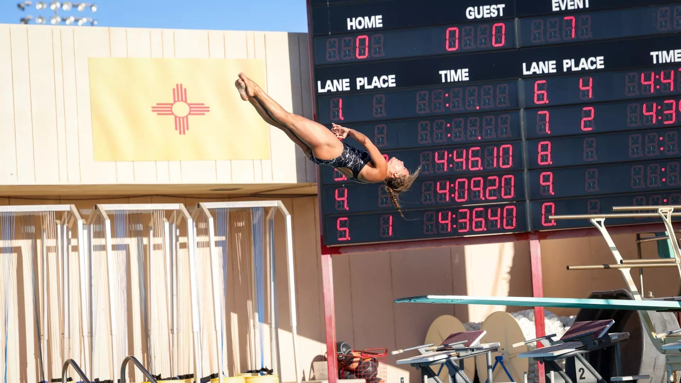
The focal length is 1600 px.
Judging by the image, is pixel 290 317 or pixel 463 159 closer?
pixel 463 159

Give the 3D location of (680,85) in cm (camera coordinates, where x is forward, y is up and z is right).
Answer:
(1431, 95, 304)

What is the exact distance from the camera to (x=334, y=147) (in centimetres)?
1021

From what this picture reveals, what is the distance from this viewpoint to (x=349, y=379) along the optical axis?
1653cm

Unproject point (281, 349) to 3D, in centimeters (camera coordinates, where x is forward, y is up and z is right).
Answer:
(1873, -185, -69)

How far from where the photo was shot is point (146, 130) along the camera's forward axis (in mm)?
15883

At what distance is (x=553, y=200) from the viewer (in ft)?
47.4

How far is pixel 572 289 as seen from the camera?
19.8m

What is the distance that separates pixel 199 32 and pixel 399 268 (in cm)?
463

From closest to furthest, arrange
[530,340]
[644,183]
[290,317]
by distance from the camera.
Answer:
[530,340] → [644,183] → [290,317]

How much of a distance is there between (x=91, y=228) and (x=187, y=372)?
7.44ft

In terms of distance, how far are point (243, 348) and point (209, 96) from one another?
3.67 metres

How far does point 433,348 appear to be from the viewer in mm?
13078

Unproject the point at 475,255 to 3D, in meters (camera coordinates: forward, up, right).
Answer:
(19.77, -0.79, 1.66)

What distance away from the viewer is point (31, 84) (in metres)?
15.3

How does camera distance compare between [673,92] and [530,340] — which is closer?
[530,340]

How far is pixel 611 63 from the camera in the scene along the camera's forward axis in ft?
47.4

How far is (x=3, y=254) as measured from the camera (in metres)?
16.0

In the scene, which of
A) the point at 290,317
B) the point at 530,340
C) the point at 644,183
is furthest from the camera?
the point at 290,317

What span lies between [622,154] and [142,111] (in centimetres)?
476

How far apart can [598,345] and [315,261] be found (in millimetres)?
9025

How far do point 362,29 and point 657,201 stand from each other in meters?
3.09
